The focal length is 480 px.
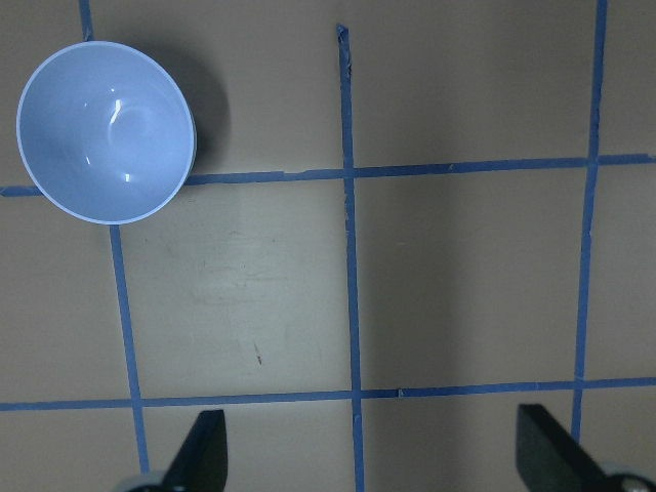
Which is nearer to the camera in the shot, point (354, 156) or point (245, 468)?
point (354, 156)

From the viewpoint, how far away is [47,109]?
41.3cm

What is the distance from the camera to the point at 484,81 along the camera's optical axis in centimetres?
45.4

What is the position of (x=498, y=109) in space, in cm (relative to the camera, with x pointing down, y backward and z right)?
(-13.4, -45.9, 16.2)

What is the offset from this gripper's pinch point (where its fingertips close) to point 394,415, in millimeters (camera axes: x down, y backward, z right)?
(126, -361, 57)

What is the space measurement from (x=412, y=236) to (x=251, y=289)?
17.5 centimetres

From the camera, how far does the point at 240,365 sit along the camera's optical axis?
1.677 feet

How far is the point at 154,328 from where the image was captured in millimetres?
504

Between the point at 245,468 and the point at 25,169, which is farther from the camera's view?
the point at 245,468

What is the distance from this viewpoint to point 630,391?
51.1 cm

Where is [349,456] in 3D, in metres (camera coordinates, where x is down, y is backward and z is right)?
(0.233, -0.531, 0.020)

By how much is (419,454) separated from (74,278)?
16.44 inches

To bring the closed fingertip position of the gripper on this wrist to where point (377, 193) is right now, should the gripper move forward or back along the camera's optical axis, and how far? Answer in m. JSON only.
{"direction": "forward", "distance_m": 0.315}

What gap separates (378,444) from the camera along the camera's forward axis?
20.79 inches

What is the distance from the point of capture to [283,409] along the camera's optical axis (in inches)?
20.50

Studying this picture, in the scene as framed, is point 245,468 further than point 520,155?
Yes

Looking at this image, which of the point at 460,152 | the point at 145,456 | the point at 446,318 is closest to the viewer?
the point at 460,152

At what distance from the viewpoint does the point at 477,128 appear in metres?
0.463

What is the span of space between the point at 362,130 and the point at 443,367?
0.863ft

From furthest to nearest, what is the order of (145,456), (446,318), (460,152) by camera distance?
(145,456)
(446,318)
(460,152)

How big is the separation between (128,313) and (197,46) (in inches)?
10.94

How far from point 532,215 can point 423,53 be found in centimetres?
19.2

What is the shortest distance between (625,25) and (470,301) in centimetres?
29.9

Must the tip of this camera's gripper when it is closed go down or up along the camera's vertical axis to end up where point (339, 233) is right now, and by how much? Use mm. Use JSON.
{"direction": "up", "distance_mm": 72}

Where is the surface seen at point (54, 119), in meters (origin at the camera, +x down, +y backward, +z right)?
(-0.114, -0.422, -0.246)

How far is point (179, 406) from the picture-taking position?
0.521 meters

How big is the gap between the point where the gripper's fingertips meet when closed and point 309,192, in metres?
0.336
